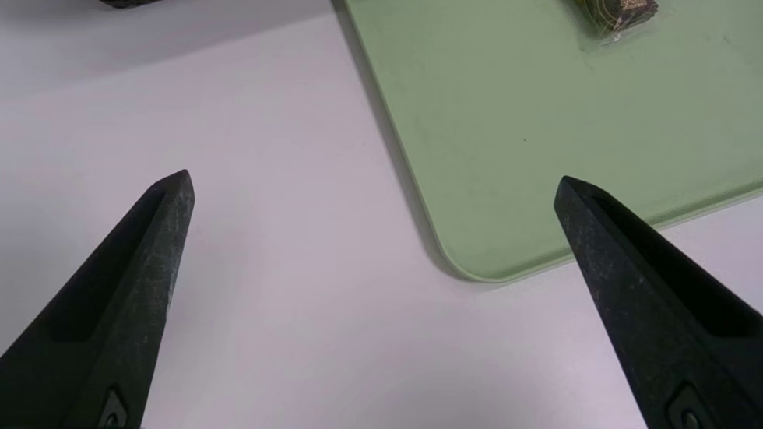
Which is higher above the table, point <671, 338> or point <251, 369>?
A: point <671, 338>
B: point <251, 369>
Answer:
A: point <671, 338>
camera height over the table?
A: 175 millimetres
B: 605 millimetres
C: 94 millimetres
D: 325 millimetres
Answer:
D: 325 millimetres
